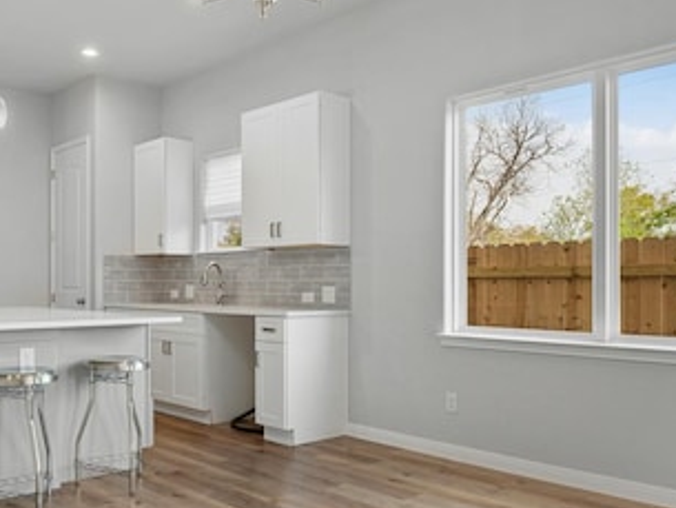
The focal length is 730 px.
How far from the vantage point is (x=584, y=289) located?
159 inches

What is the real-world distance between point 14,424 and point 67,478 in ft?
1.44

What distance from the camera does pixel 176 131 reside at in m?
6.52

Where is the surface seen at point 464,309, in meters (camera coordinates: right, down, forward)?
(0.73, 0.34, 4.47)

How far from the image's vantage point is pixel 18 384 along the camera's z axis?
3.07 m

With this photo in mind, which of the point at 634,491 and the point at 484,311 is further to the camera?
the point at 484,311

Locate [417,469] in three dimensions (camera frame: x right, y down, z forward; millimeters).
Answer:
(432, 1203, 4085)

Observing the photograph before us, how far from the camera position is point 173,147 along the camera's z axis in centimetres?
620

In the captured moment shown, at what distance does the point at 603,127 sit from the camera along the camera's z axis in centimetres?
393

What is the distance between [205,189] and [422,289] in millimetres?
2491

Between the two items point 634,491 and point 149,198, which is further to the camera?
point 149,198

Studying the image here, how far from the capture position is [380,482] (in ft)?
12.5

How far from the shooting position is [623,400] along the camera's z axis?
3685mm

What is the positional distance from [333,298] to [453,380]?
1.10 meters

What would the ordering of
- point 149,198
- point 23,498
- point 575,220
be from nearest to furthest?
point 23,498 → point 575,220 → point 149,198

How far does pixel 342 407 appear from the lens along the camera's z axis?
16.0 feet

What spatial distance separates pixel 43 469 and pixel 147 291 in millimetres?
3225

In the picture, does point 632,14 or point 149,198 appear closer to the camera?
point 632,14

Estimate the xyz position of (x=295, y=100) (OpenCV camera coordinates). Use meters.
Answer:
(-0.30, -1.02, 4.94)

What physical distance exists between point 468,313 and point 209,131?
9.43ft

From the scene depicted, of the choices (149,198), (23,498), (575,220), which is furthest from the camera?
(149,198)

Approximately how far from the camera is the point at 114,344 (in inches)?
152

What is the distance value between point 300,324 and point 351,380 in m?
0.57
